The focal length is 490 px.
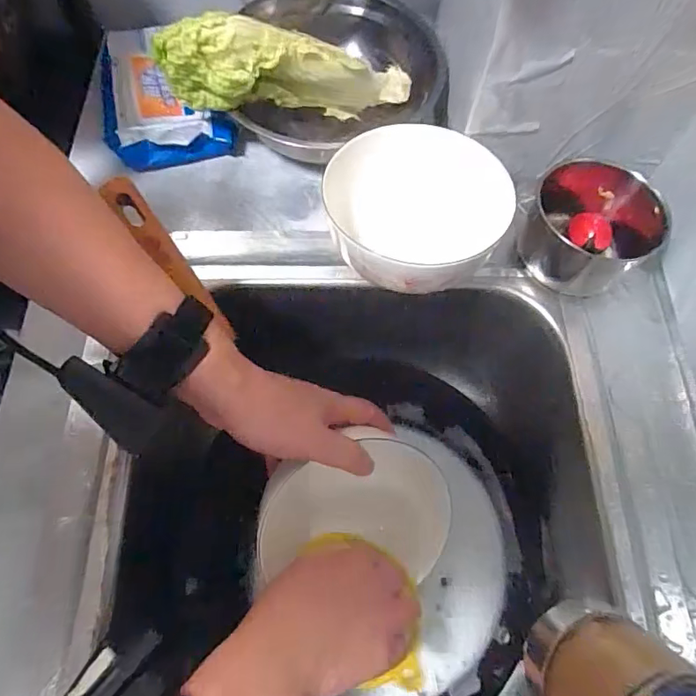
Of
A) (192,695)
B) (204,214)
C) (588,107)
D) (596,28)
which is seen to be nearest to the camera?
(192,695)

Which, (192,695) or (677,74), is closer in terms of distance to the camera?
(192,695)

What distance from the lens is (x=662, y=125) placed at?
1.345ft

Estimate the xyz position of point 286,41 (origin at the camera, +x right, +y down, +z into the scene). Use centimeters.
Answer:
(-5.3, -26.4, 42.6)

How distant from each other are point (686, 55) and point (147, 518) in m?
0.549

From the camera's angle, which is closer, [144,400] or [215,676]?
[215,676]

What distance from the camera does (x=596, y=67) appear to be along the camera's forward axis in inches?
14.27

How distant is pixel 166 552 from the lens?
1.355 ft

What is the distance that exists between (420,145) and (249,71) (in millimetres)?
161

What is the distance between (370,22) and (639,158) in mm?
311

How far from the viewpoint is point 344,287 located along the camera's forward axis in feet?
1.488

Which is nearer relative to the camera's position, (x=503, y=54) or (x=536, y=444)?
(x=503, y=54)

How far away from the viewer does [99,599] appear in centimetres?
35.2

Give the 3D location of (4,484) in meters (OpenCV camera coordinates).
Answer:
(-0.271, 0.108, 0.390)

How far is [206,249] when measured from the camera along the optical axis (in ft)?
1.527

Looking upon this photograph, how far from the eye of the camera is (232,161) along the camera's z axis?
509 millimetres

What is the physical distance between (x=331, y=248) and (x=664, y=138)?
30.2cm

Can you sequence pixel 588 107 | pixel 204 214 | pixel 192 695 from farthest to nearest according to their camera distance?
pixel 204 214 → pixel 588 107 → pixel 192 695

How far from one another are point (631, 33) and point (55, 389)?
20.30 inches

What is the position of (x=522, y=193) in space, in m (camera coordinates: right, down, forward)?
(0.173, -0.153, 0.488)

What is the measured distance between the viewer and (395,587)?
36.1cm

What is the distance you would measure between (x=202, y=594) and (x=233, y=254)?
29.5cm

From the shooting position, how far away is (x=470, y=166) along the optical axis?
42.5cm
